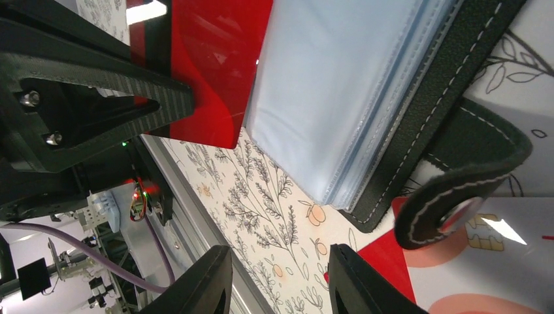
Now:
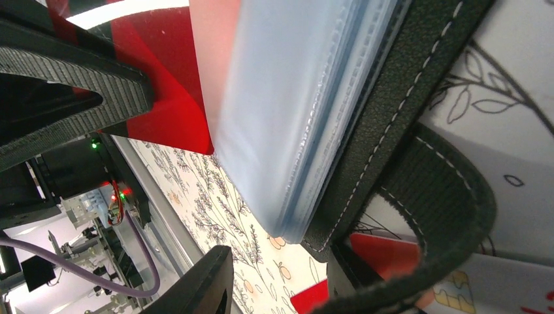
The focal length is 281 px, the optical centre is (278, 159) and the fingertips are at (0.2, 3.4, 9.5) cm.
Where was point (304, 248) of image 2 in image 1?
[349, 221]
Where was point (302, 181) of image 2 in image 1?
[354, 153]
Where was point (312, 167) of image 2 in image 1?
[365, 140]
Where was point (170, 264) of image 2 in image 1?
[189, 261]
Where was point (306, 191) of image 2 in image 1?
[357, 162]
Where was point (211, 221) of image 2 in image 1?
[244, 209]
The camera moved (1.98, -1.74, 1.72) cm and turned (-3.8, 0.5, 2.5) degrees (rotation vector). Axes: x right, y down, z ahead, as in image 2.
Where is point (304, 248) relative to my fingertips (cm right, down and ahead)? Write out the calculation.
Same point in image 1: (349, 221)
Lens distortion: small
Corrected for the turn = (349, 221) rotated by (3.8, -0.5, -2.5) degrees = (348, 199)
Parallax in y = 199 - 248 = -49 px
Pixels from centre = 199 - 159 = 40 px
Depth = (focal length · move down - pixels from centre · move ahead) / parallax = (281 · (-1.74) - 40 · 1.72) / (-49) = (-488.94 - 68.8) / (-49) = -557.74 / (-49) = 11.4 cm
Right of the camera = (x - centre x) · depth / focal length = (304 - 278) · 11.4 / 281 = 1.1 cm
Down from the camera = (y - centre y) · depth / focal length = (248 - 159) · 11.4 / 281 = 3.6 cm
Offset = (right, down, depth) - fingertips = (1.1, 3.6, 11.4) - (0.2, 3.4, 9.5) = (0.9, 0.2, 1.9) cm
Would closing now pinch that exact spot? no
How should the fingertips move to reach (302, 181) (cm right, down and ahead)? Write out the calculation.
Same point in image 1: (354, 153)
Lens distortion: small
Corrected for the turn = (354, 153) rotated by (3.8, -0.5, -2.5) degrees = (351, 131)
Parallax in y = 131 - 181 = -50 px
Pixels from centre = 131 - 159 = -28 px
Depth = (focal length · move down - pixels from centre · move ahead) / parallax = (281 · (-1.74) - (-28) · 1.72) / (-50) = (-488.94 - (-48.16)) / (-50) = -440.78 / (-50) = 8.8 cm
Right of the camera = (x - centre x) · depth / focal length = (302 - 278) · 8.8 / 281 = 0.8 cm
Down from the camera = (y - centre y) · depth / focal length = (181 - 159) · 8.8 / 281 = 0.7 cm
Offset = (right, down, depth) - fingertips = (0.8, 0.7, 8.8) - (0.2, 3.4, 9.5) = (0.6, -2.7, -0.7) cm
Would closing now pinch that exact spot? no
